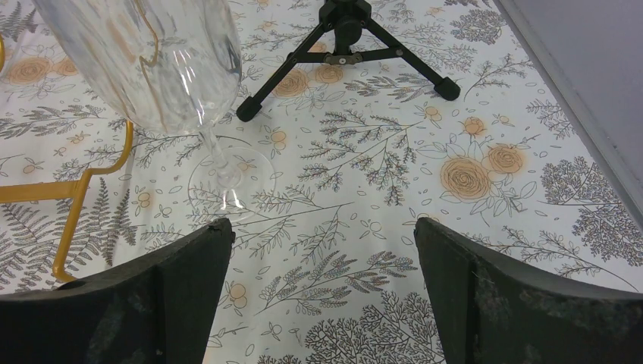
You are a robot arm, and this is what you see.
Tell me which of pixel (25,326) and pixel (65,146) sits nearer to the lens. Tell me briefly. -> pixel (25,326)
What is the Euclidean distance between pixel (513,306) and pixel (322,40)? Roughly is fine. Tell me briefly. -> 33 cm or so.
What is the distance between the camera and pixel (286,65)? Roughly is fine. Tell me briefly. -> Looks like 28 cm.
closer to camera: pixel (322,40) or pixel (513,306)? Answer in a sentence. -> Pixel (513,306) is closer to the camera.
